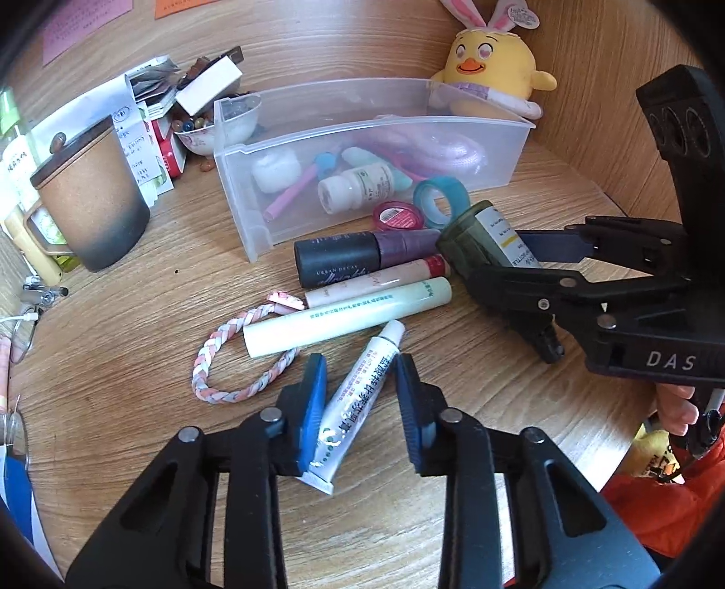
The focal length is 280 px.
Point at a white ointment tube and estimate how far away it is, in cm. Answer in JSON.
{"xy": [362, 384], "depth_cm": 11.0}
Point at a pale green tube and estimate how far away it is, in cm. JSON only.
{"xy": [346, 317], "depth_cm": 12.8}
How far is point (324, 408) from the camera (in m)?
0.107
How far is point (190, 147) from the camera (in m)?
0.236
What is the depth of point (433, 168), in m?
0.188
